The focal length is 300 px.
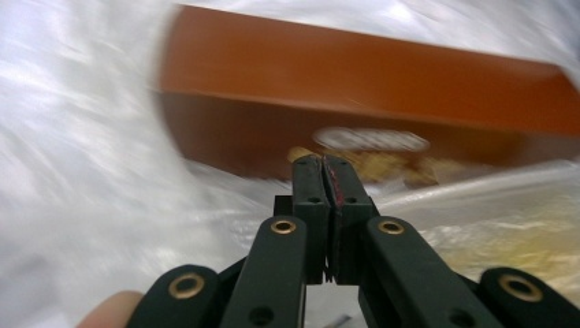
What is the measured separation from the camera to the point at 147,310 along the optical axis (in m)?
0.05

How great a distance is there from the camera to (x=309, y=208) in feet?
0.26

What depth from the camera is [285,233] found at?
0.229 ft

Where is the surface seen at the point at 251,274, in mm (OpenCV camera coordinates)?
(-8, 21, 57)

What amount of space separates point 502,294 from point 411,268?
17 millimetres

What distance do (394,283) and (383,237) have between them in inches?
0.53

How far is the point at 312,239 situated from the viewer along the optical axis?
0.263ft

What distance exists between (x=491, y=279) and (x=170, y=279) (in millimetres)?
63

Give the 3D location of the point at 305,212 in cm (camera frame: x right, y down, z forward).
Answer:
(0.4, 1.2, 7.9)

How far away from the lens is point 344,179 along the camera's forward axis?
0.299ft

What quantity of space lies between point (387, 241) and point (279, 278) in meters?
0.03

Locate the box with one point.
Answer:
(356, 75)

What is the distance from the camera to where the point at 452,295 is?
0.05m

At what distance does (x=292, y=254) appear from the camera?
6.2 centimetres

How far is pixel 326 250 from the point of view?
82 millimetres
